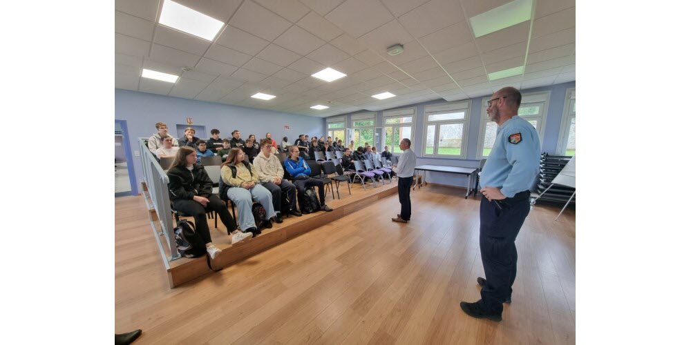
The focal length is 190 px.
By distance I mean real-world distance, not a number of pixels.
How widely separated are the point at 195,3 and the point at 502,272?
3.88m

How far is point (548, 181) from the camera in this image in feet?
15.4

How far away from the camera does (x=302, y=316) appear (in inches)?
57.3

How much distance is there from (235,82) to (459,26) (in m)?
4.69

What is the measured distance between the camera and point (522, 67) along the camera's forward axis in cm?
376

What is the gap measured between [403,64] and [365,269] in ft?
11.7

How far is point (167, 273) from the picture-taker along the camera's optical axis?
178 cm

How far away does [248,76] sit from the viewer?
426 cm

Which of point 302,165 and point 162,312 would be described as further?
point 302,165

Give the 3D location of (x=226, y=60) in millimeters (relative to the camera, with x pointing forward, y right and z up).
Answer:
(3473, -2175, 2048)

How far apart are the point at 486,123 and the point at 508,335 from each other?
6.11 meters

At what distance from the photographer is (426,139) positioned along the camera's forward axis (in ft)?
23.0

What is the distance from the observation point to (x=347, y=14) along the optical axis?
223cm

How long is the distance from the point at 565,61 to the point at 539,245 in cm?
341

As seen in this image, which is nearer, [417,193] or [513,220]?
[513,220]

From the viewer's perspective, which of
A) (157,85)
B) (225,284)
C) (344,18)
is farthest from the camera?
(157,85)

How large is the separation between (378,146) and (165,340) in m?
7.91

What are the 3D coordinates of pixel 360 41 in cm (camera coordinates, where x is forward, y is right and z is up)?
(285, 22, 196)

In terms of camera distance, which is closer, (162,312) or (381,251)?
(162,312)

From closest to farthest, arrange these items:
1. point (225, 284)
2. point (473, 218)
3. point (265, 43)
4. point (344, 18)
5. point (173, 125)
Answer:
point (225, 284), point (344, 18), point (265, 43), point (473, 218), point (173, 125)

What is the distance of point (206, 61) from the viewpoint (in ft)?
11.5

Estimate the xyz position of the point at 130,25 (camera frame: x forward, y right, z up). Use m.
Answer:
(2.46, -2.78, 1.90)

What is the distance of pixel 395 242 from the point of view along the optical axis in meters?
2.60
